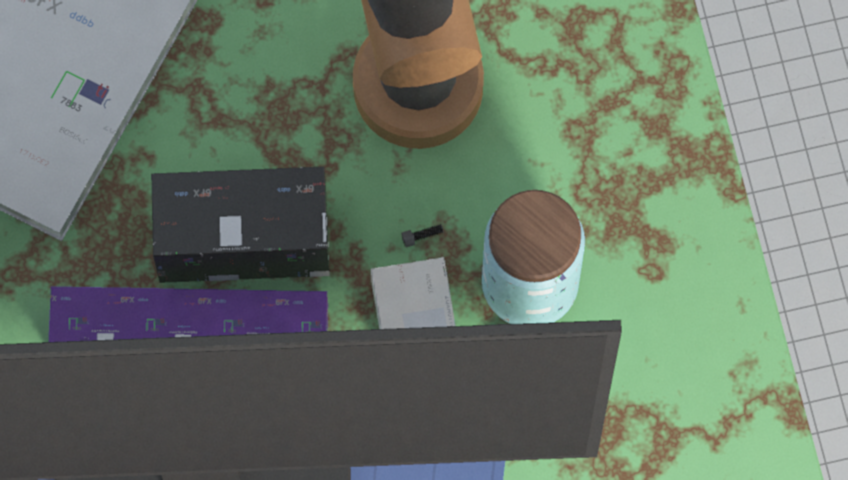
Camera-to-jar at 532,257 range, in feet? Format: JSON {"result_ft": 9.3}
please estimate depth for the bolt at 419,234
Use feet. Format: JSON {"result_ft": 9.8}
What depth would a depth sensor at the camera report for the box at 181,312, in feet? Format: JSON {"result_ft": 9.6}
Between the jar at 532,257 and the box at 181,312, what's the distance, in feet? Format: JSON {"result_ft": 0.9}
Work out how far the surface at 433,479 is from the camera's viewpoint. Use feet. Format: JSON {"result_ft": 9.6}
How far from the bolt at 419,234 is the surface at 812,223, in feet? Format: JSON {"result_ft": 3.5}
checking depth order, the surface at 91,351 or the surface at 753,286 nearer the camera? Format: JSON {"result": "surface at 91,351"}
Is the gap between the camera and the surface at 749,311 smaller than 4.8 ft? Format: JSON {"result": false}
